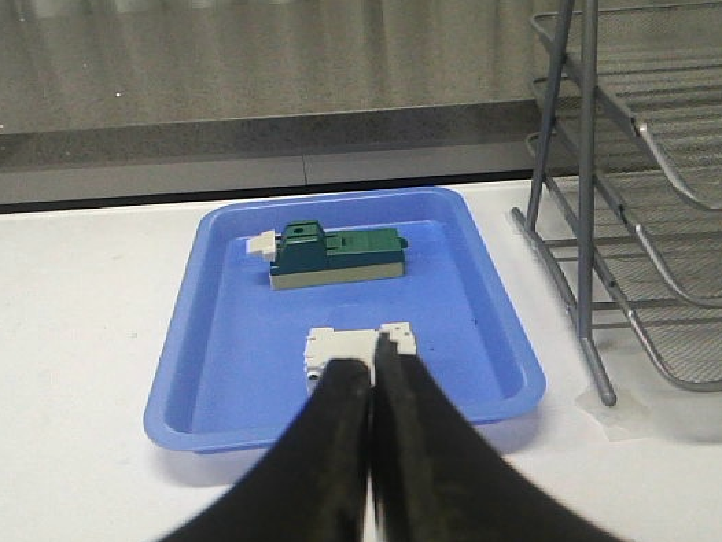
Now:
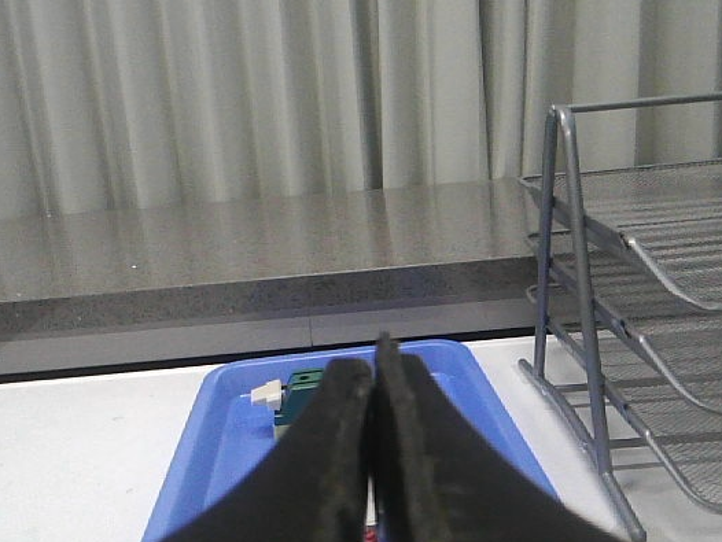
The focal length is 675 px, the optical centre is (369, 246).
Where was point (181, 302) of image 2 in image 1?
[171, 139]
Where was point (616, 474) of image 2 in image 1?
[595, 334]
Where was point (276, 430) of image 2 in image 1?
[272, 280]
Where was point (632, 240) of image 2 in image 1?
[643, 127]
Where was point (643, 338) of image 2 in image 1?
[639, 226]
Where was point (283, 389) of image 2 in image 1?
[278, 239]
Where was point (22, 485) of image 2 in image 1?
[31, 325]
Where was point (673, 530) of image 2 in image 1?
[640, 391]
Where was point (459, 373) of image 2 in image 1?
[451, 222]
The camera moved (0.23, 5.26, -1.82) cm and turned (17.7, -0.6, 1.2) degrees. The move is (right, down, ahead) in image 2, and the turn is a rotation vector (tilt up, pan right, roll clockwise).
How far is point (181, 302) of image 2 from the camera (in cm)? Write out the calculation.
Match in image 1: (171, 139)
Lens distortion: small
With the camera's turn undone = (171, 139) rotated by (-17.7, 0.6, -1.2) degrees = (179, 353)
Parallax in y = 353 − 302 = 51 px
Pixels from centre = 353 − 246 = 107 px
Depth = (focal length × move down − pixels from centre × move ahead) / parallax = (675 × 5.26 − 107 × (-1.82)) / 51 = (3550.5 − (-194.74)) / 51 = 3745.24 / 51 = 73.4 cm
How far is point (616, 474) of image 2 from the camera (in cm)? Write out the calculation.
Match in image 1: (595, 334)
Lens distortion: small
With the camera's turn undone = (595, 334) rotated by (-17.7, 0.6, -1.2) degrees = (629, 558)
Parallax in y = 558 − 474 = 84 px
Pixels from centre = 558 − 246 = 312 px
Depth = (focal length × move down − pixels from centre × move ahead) / parallax = (675 × 5.26 − 312 × (-1.82)) / 84 = (3550.5 − (-567.84)) / 84 = 4118.34 / 84 = 49.0 cm
